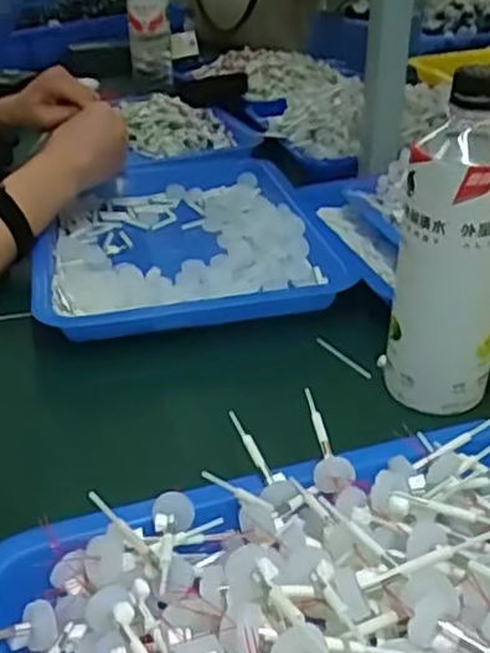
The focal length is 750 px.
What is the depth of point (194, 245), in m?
0.71
